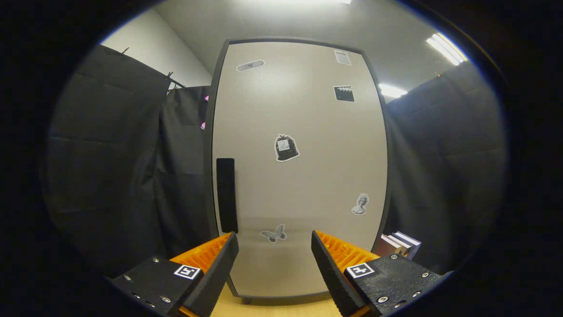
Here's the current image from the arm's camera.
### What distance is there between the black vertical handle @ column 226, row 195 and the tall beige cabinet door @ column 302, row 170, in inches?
5.4 inches

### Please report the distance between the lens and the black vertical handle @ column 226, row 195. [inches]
9.5 inches

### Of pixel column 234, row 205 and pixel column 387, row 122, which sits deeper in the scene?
pixel column 387, row 122

